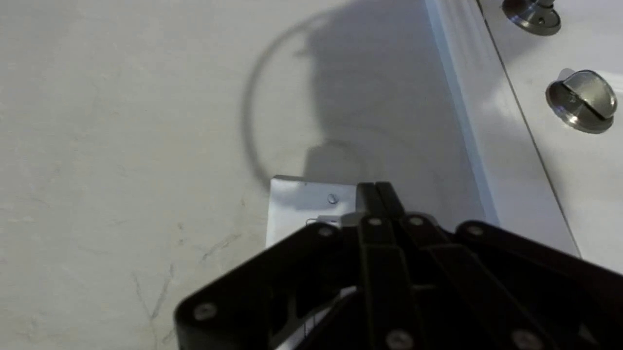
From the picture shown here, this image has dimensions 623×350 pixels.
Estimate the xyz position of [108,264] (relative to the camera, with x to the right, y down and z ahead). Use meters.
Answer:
(-0.110, 0.047, 0.193)

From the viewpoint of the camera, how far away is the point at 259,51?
29.3 centimetres

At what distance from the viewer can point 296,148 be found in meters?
0.250

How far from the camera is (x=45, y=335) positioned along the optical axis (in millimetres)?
172

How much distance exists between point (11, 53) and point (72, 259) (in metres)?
0.167

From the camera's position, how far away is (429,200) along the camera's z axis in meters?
0.246

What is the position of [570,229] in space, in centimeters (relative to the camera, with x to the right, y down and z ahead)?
(19.1, 3.9, 26.5)

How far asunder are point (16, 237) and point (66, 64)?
0.426 ft

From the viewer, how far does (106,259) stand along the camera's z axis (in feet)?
0.635

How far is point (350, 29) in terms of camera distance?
12.85 inches

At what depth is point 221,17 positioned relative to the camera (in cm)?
30.6

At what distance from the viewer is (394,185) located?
24.7cm

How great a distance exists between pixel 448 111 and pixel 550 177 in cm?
9.6

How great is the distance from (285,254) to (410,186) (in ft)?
0.530

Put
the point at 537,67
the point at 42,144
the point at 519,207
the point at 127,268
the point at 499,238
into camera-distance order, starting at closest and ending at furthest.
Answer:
the point at 499,238 → the point at 127,268 → the point at 42,144 → the point at 519,207 → the point at 537,67

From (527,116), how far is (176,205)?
0.301 meters

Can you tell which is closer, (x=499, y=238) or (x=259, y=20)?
(x=499, y=238)

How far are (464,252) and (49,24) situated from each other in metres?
0.326

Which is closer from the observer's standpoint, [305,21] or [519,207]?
[519,207]

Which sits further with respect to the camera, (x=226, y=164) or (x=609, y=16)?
(x=609, y=16)

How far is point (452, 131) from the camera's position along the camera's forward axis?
28.3 centimetres

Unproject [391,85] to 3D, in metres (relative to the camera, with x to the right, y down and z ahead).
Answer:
(0.065, -0.076, 0.298)

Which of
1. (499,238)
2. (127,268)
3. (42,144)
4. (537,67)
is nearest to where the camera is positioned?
(499,238)
